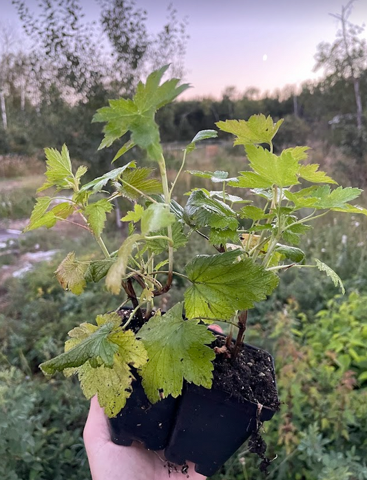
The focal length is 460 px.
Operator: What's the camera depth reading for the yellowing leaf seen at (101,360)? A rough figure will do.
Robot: around 288 mm
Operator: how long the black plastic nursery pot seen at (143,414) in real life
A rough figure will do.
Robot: around 113 mm
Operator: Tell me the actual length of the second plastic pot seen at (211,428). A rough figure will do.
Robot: around 107 mm
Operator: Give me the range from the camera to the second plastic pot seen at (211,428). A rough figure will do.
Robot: around 354 mm
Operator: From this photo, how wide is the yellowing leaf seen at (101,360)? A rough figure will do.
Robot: around 64 mm
